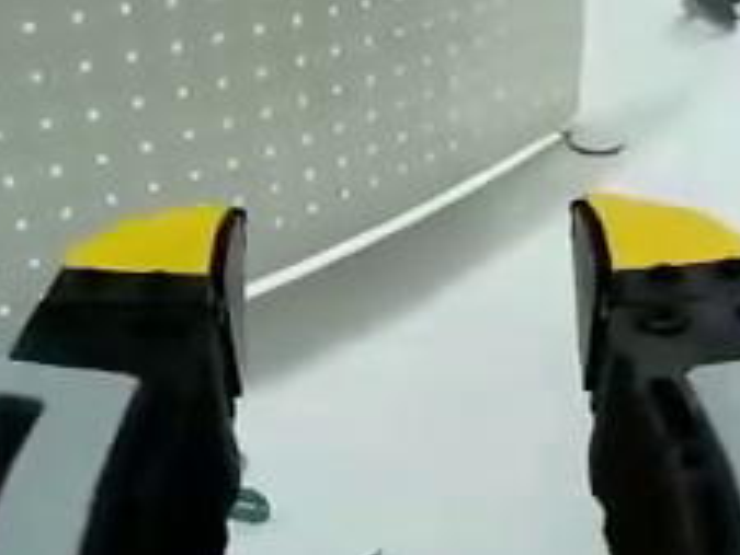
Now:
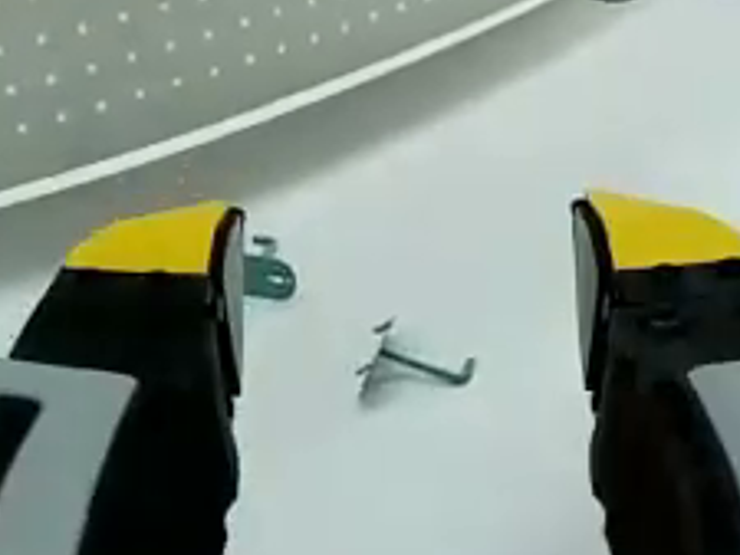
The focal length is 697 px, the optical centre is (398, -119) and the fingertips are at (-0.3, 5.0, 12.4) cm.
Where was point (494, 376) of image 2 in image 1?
out of view
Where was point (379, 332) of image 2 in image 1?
out of view
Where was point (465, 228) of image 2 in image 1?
[451, 436]
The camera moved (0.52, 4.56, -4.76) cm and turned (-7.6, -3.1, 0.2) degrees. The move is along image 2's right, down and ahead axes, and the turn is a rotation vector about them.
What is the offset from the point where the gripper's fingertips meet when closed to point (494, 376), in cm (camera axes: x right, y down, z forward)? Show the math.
Same point in image 1: out of view, so can't triangulate
Depth by eye ~ 23.8 cm
Right of the camera ~ 4.1 cm
Down from the camera ~ 20.9 cm
Offset = (right, down, depth) - fingertips = (4.1, 20.9, 23.8) - (-0.3, 5.0, 12.4) = (4.4, 15.9, 11.4) cm
Between the fingers? no
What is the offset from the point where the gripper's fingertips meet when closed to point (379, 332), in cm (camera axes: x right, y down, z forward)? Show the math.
Same point in image 1: out of view, so can't triangulate
Depth by eye ~ 25.7 cm
Right of the camera ~ -0.8 cm
Down from the camera ~ 19.6 cm
Offset = (right, down, depth) - fingertips = (-0.8, 19.6, 25.7) - (-0.3, 5.0, 12.4) = (-0.5, 14.6, 13.3) cm
Between the fingers? no
